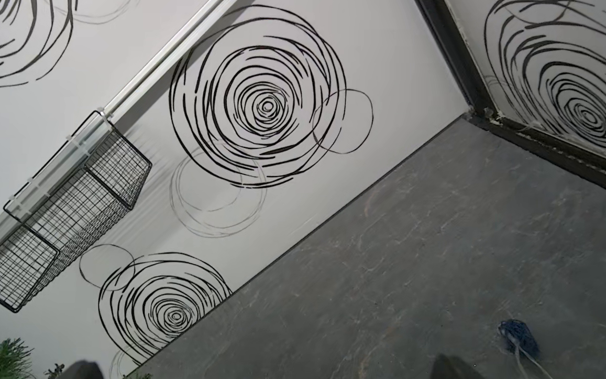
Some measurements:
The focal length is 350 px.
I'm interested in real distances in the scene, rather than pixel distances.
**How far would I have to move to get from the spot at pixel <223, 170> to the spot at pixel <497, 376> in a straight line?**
The distance is about 509mm.

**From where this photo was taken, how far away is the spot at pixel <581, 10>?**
377mm from the camera.

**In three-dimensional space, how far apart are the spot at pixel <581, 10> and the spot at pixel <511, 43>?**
About 142mm, straight-line.

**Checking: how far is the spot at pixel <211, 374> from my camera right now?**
627mm from the camera.

